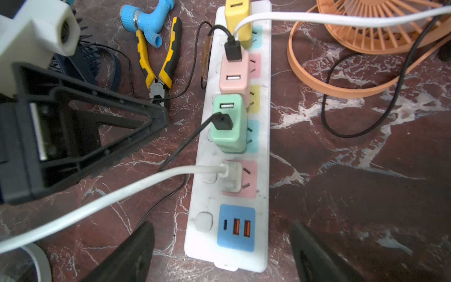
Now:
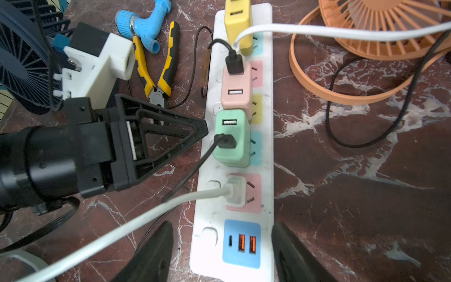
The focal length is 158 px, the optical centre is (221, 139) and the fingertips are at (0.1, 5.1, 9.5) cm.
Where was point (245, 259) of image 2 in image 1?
[239, 242]
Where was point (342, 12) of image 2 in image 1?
[338, 8]
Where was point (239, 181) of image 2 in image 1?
[235, 165]
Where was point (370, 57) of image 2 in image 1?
[365, 52]
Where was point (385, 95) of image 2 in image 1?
[379, 88]
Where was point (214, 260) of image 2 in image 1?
[209, 243]
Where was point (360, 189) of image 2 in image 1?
[354, 179]
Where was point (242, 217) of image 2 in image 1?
[237, 202]
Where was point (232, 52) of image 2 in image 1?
[231, 37]
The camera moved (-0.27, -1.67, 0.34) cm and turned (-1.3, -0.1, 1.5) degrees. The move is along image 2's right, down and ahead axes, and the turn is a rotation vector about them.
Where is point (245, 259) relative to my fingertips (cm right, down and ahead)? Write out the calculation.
Same point in image 1: (239, 242)
Lens distortion: small, but non-square pixels can throw off triangulation
Depth ≈ 14.2 cm
Right of the camera ≈ 2.1 cm
Down from the camera ≈ 10.0 cm
Offset = (right, down, depth) − fingertips = (2.1, 10.0, 14.2) − (0.1, 5.1, 9.5) = (2.0, 4.9, 4.7) cm
Would the fingertips close on that exact spot? no
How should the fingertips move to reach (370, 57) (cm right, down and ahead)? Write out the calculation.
Same point in image 1: (365, 52)
Lens distortion: small
With the camera's turn undone = (365, 52) rotated by (1.3, 0.1, -1.5) degrees = (365, 43)
Parallax in y = 43 − 57 = -14 px
Pixels from centre = 43 − 139 = -96 px
Depth = (focal length × move down − pixels from centre × move ahead) / parallax = (158 × (-1.67) − (-96) × 0.34) / (-14) = (-263.86 − (-32.64)) / (-14) = -231.22 / (-14) = 16.5 cm
Right of the camera ≈ 15.6 cm
Down from the camera ≈ -8.0 cm
Offset = (right, down, depth) − fingertips = (15.6, -8.0, 16.5) − (0.1, 5.1, 9.5) = (15.5, -13.1, 7.0) cm
Would the fingertips close on that exact spot? no
